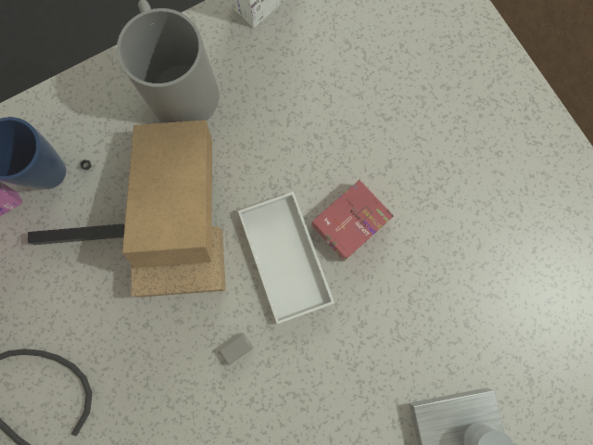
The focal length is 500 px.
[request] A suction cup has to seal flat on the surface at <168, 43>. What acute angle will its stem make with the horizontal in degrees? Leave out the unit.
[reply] 0
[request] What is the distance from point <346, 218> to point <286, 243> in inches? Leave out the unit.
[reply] 3
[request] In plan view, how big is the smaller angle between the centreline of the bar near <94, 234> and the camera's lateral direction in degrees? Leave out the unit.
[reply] 5
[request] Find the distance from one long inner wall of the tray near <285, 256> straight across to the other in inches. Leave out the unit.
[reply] 2
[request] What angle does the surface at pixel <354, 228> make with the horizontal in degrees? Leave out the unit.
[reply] 0
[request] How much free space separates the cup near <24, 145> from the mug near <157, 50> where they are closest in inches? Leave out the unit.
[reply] 4
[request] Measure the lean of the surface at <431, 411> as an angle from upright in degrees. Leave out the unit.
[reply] 90
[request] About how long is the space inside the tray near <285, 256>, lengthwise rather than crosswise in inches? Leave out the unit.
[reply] 5
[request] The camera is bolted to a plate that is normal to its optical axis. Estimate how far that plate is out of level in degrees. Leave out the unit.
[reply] 10
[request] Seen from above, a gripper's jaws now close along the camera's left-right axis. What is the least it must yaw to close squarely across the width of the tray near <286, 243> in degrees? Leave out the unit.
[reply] 21
